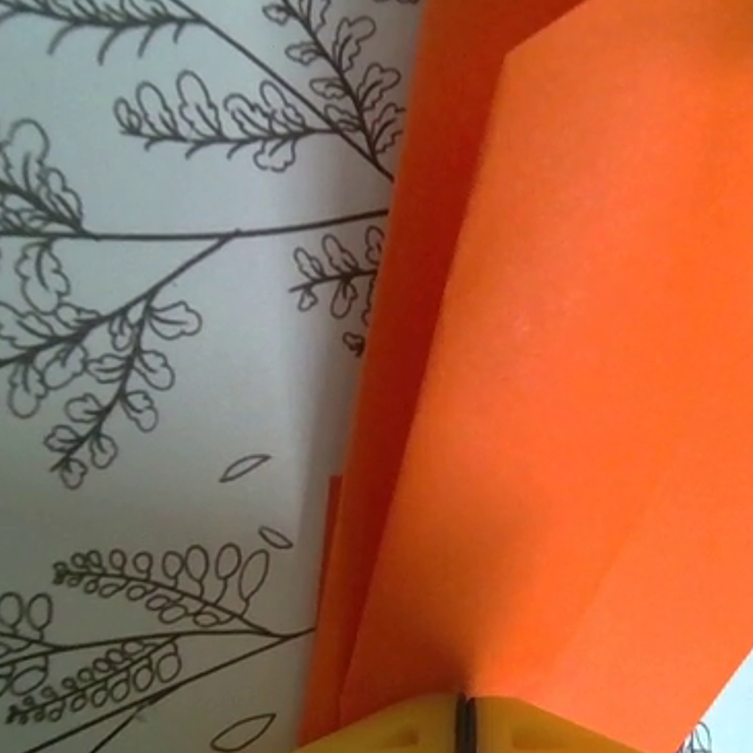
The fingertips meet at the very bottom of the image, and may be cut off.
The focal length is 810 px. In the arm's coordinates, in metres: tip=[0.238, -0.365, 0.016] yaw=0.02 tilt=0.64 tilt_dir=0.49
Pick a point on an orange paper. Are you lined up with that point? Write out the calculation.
Orange paper: pixel (617, 436)
Spot straight below the gripper: (452, 728)
Gap right in the image ≈ 0.020 m
Gap up in the image ≈ 0.034 m
Image right, in the arm's axes = (cos(yaw), sin(yaw)) = (cos(0.02), sin(0.02)) = (1.000, 0.020)
Image up, in the arm's axes = (-sin(yaw), cos(yaw)) = (-0.020, 1.000)
Move = gap right · image right + gap up · image up = 0.020 · (1.000, 0.020) + 0.034 · (-0.020, 1.000) = (0.019, 0.034) m
Goal = tip + move = (0.238, -0.365) + (0.019, 0.034) = (0.257, -0.331) m
Length of the move = √(0.019² + 0.034²) = 0.039 m
Lined up (within 0.02 m)? 0.039 ≥ 0.02, so no
